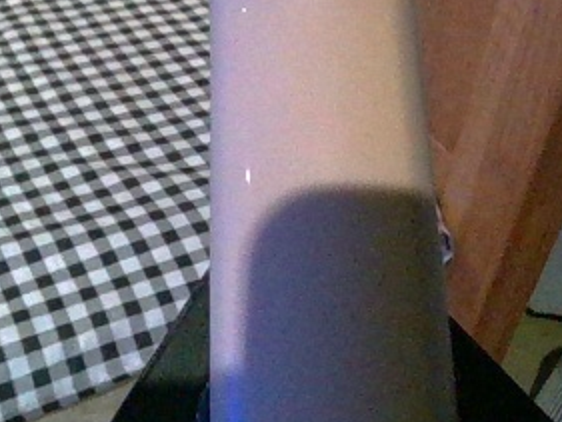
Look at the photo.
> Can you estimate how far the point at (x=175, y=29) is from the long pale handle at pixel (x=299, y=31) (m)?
About 0.662 m.
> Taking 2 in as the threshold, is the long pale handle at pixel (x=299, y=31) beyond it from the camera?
Yep.
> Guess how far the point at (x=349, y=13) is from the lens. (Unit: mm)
About 81 mm.
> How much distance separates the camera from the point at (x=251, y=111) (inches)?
About 3.2 in.
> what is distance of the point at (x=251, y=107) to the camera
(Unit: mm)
About 80 mm.
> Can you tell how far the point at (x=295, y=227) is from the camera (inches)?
About 3.0 in.
